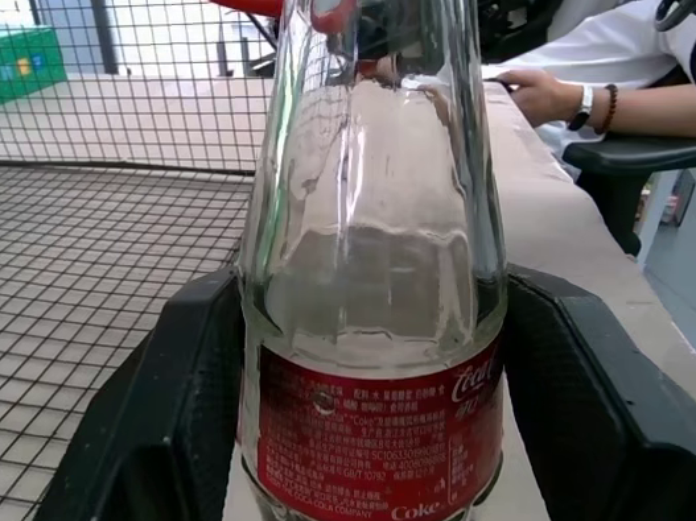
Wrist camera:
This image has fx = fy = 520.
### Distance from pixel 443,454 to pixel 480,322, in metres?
They're about 0.021 m apart.

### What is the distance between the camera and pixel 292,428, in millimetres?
81 mm.

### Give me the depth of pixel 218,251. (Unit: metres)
The depth is 0.300 m.

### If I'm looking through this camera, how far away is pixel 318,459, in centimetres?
It's roughly 8.1 cm from the lens.

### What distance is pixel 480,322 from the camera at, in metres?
I'd estimate 0.080 m.

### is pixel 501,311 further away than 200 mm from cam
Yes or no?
no

